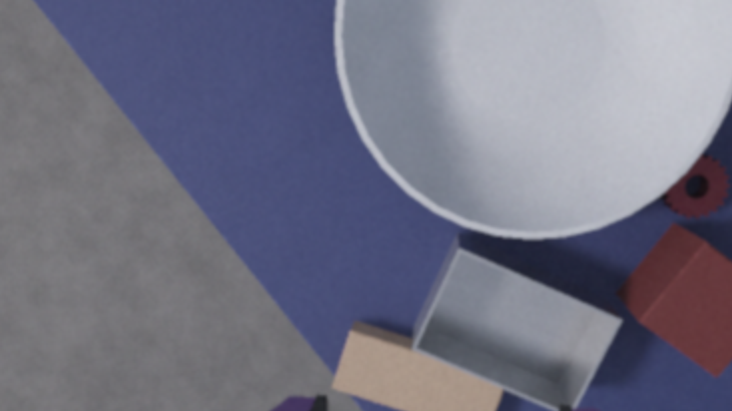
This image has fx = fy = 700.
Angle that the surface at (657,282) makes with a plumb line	1°
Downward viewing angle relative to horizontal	79°
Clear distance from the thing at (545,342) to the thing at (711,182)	58 mm
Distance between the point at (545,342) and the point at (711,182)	119 mm
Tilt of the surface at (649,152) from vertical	38°
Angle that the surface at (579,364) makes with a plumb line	2°
